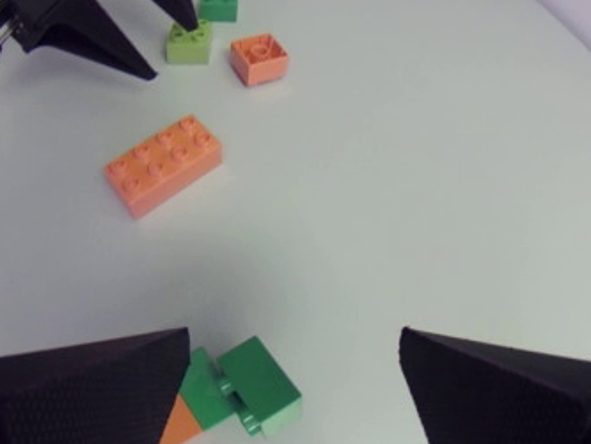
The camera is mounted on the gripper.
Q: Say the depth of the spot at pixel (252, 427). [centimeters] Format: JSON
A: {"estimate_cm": 13.7}
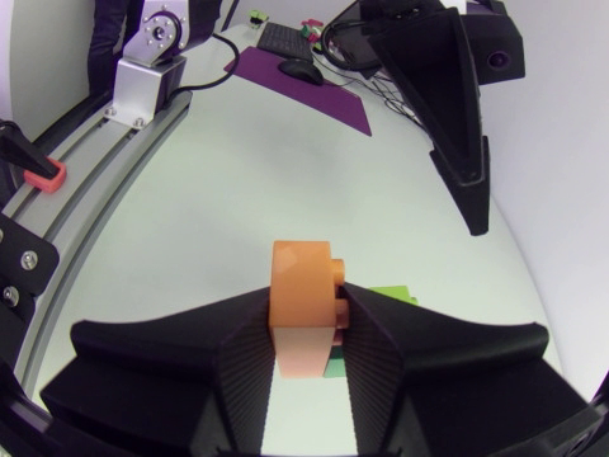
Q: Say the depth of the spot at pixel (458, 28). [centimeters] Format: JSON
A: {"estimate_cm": 9.8}
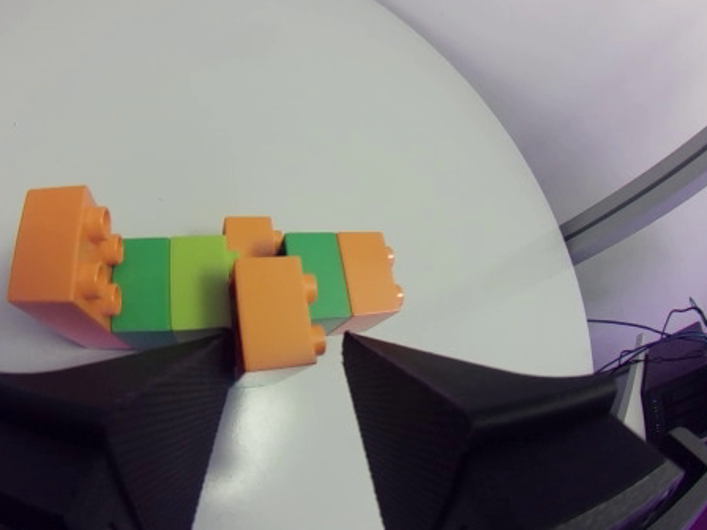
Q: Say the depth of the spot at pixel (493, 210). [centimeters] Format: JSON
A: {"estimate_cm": 34.7}
